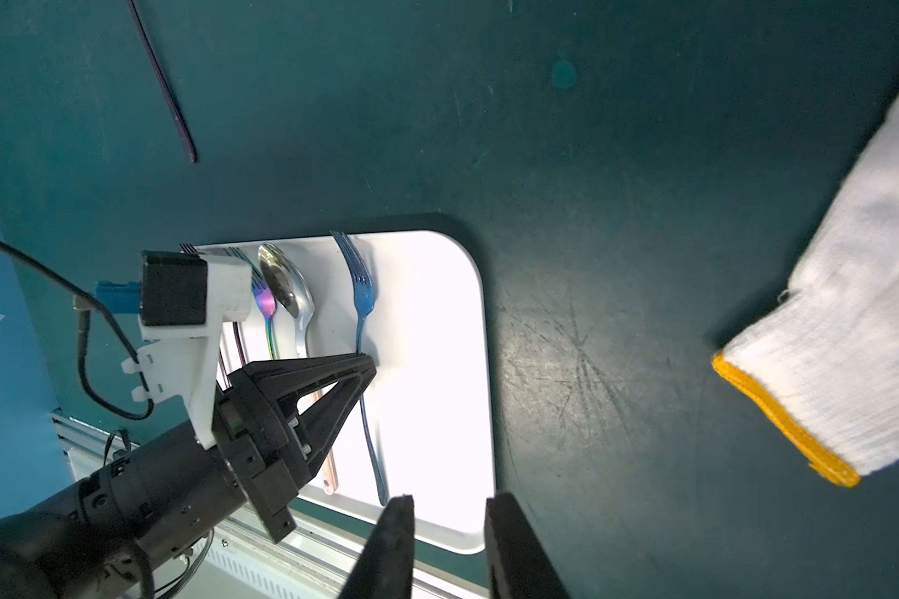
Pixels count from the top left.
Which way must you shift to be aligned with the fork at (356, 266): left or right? left
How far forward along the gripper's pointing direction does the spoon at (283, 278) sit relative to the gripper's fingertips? approx. 8 inches
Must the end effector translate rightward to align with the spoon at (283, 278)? no
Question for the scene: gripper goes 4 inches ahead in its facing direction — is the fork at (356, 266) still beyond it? yes
